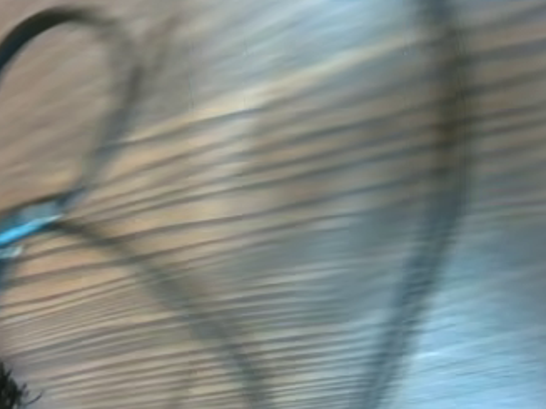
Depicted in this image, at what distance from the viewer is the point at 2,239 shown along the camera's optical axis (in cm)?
23.6

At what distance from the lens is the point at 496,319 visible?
186 mm

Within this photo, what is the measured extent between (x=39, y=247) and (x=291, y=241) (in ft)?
0.36

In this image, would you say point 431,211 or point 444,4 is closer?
point 444,4

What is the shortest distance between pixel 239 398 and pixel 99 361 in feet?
0.22

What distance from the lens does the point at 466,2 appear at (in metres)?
0.16

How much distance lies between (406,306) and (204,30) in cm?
11.9

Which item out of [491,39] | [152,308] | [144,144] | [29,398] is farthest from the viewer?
[29,398]

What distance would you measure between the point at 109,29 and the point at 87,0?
1.2 centimetres

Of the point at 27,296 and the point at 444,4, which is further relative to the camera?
the point at 27,296

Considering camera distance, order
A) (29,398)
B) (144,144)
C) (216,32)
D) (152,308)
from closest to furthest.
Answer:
(216,32) < (144,144) < (152,308) < (29,398)

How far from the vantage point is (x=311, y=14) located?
6.66 inches

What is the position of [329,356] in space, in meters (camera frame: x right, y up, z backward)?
(0.022, -0.059, -0.210)

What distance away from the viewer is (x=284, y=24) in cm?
17.2

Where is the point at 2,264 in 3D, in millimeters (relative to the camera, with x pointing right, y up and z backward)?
(-118, -26, -240)

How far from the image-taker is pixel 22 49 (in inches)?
7.94

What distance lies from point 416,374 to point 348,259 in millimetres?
52

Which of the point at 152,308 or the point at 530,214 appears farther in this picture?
the point at 152,308

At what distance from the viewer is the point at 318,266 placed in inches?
7.79

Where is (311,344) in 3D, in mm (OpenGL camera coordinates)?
(15, -54, -210)

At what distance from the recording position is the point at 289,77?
17.8 centimetres

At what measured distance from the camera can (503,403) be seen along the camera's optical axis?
196 mm

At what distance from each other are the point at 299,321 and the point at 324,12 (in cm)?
11.2
